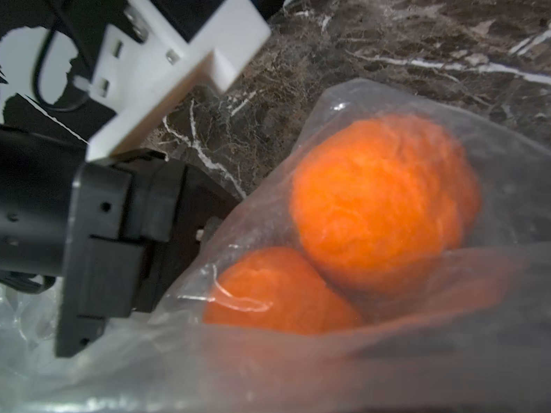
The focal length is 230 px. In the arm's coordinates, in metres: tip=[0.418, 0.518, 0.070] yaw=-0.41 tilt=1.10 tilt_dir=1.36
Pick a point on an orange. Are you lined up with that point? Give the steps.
Orange: at (386, 192)
Where the gripper would land, going straight down: (291, 359)
Error right in the image: about 0.059 m
Error up in the image: about 0.050 m
Image right, in the arm's axes = (cos(yaw), sin(yaw)) = (cos(-0.41), sin(-0.41)) = (0.917, -0.399)
Image up, in the arm's axes = (-sin(yaw), cos(yaw)) = (0.399, 0.917)
Move = error right * image right + error up * image up = 0.059 * (0.917, -0.399) + 0.050 * (0.399, 0.917) = (0.074, 0.022) m
Target = tip + move = (0.418, 0.518) + (0.074, 0.022) = (0.492, 0.540) m
Length of the move = sqrt(0.074^2 + 0.022^2) = 0.077 m
Lined up (within 0.02 m)? 0.077 >= 0.02, so no
